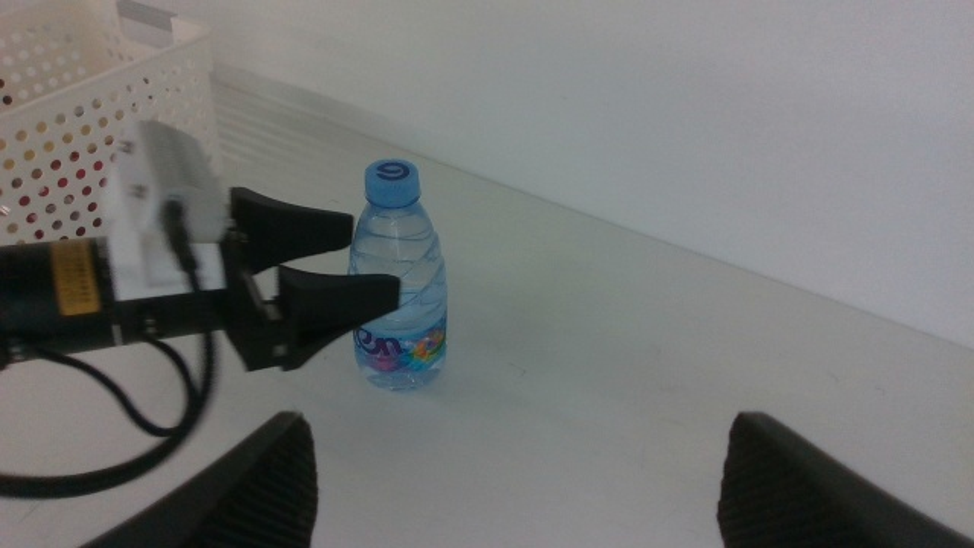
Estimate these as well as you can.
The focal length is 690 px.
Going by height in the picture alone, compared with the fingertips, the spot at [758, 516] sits lower.
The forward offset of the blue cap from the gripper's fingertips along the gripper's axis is 28.0 cm.
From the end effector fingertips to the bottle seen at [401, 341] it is 32.8 cm.
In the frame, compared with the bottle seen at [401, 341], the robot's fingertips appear lower.
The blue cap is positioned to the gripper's left.
